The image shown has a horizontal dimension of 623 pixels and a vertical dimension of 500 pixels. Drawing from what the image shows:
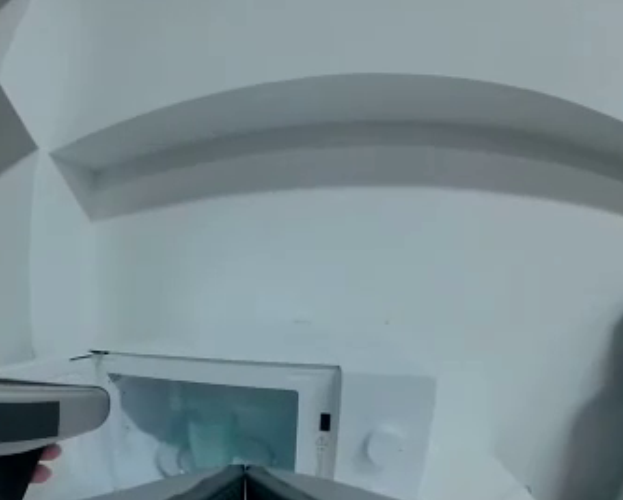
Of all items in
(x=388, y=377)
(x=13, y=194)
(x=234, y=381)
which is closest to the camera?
(x=388, y=377)

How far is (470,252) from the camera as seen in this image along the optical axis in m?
0.567

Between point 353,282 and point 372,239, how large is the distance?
3.70 inches

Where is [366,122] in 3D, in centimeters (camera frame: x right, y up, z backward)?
(12.3, 28.0, -63.0)

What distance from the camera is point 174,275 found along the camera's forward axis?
1.966 ft

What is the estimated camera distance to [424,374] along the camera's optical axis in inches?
9.76

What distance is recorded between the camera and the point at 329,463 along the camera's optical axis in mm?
247

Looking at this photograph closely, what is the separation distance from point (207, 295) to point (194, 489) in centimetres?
55.7

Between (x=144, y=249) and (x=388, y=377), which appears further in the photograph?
(x=144, y=249)

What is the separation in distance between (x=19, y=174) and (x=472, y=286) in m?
1.063

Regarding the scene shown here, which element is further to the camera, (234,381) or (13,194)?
(13,194)

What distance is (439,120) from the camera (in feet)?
2.002

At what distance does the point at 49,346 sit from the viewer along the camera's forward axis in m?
0.445

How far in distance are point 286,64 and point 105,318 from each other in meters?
0.706

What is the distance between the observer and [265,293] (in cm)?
57.7

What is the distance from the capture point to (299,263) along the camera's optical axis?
0.585 m

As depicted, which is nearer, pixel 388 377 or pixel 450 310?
pixel 388 377

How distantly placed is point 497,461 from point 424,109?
2.387 ft

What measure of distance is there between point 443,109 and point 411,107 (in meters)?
0.065

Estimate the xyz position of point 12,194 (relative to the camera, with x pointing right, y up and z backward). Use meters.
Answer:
(-0.714, 0.193, -0.479)

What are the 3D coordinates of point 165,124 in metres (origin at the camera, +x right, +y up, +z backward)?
(-0.296, 0.284, -0.554)

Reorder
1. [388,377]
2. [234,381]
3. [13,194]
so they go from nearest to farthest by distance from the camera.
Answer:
[388,377] < [234,381] < [13,194]

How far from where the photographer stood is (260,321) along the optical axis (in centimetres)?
56.7
